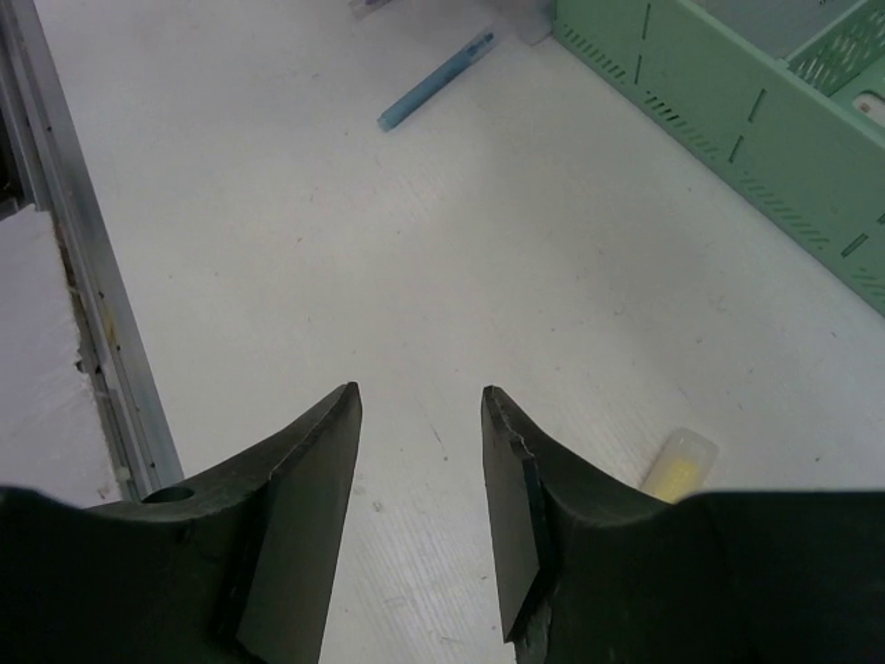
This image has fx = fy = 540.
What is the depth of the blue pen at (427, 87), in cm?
39.9
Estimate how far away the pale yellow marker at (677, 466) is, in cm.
26.5
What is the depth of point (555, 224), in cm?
34.3
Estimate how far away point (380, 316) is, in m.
0.349
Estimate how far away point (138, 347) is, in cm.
38.6
